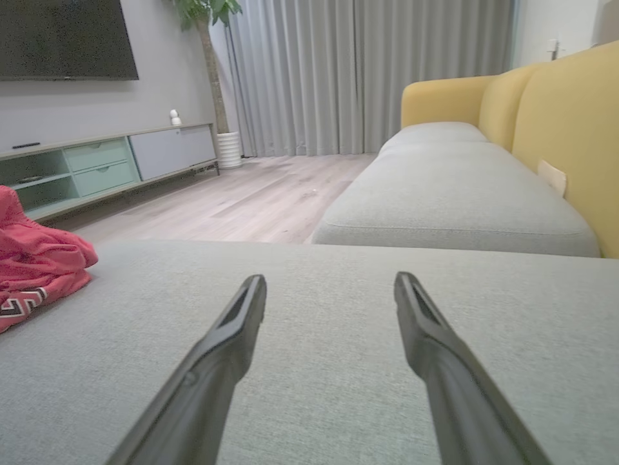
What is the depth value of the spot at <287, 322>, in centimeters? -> 29.7cm.
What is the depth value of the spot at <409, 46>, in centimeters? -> 328.7cm.
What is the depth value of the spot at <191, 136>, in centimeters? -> 289.1cm.
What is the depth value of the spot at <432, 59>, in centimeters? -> 326.5cm.
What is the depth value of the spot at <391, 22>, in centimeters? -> 327.1cm.
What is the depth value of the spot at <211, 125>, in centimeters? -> 315.5cm.
